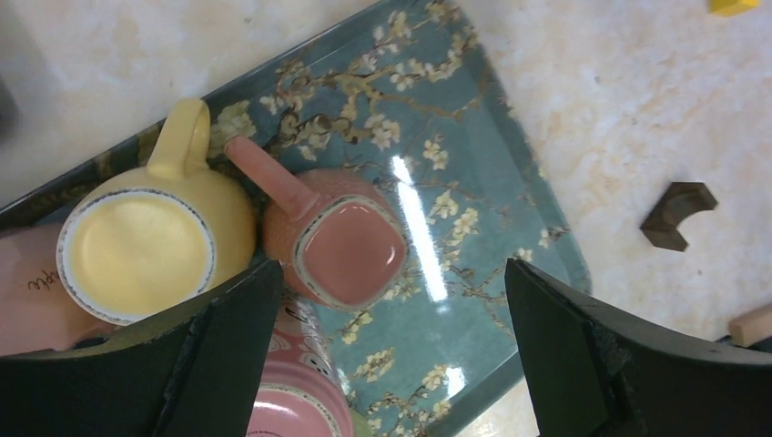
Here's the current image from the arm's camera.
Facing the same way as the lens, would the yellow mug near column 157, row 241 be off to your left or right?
Left
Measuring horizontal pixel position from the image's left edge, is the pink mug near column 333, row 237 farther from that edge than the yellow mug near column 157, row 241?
Yes
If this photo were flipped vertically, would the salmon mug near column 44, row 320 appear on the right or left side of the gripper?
Left
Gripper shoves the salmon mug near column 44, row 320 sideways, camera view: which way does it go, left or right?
Left
